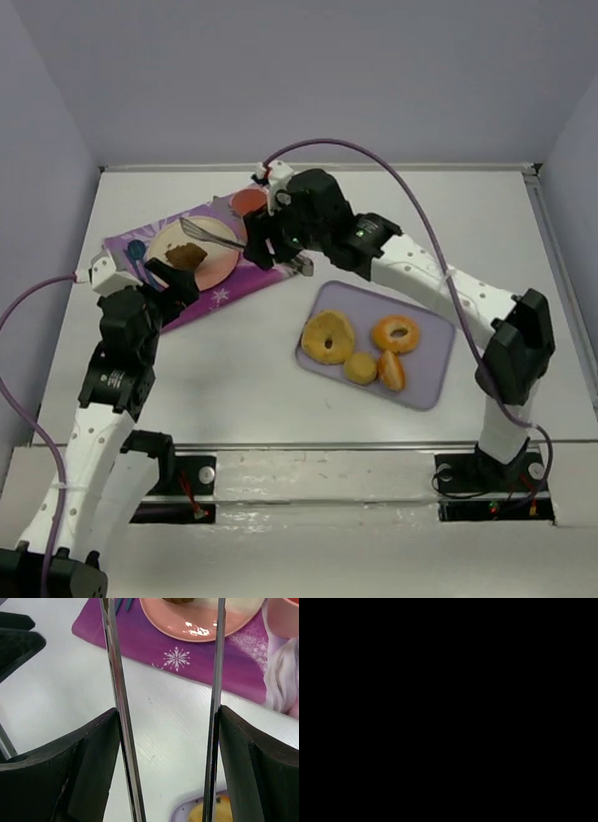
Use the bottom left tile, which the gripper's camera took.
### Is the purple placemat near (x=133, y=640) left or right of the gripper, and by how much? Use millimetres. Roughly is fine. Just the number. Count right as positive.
-66

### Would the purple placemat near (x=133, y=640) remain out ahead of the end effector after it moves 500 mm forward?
No

